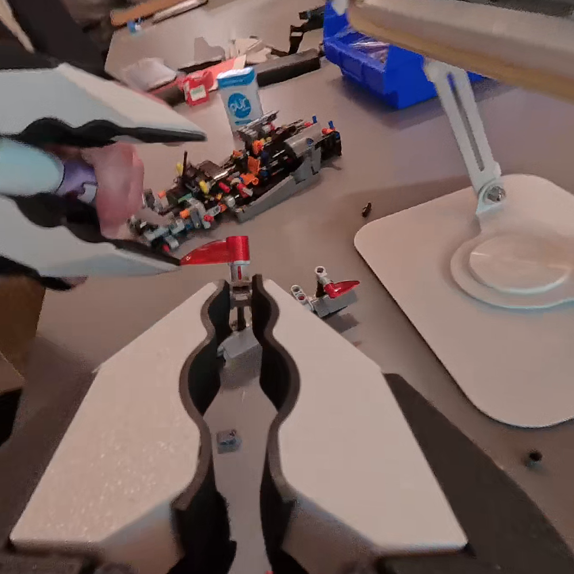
1. what is distance of point 496,512 to the camera
Give it in cm.
Its depth is about 6.9 cm.
2. please estimate depth for point 230,466
Give it in cm.
Point 230,466 sits about 27.0 cm away.
3. Let me know the depth of point 241,159. Give it in cm.
Close to 51.2 cm.
